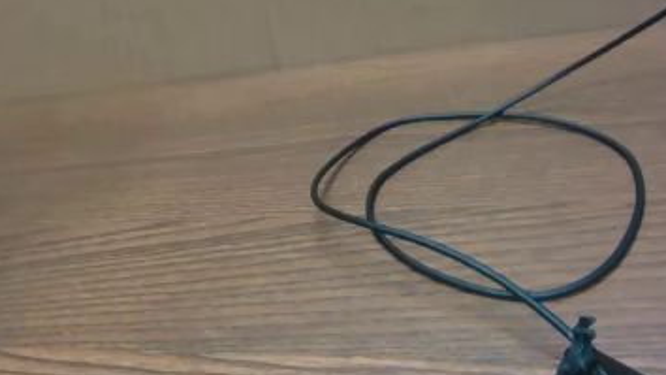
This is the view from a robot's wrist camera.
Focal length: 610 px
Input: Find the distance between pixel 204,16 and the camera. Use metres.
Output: 0.622
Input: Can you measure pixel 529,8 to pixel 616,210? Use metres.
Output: 0.271
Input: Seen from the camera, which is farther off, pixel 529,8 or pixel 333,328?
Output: pixel 529,8
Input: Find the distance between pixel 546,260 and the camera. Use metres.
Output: 0.356
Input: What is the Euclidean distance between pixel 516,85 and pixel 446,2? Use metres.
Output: 0.119
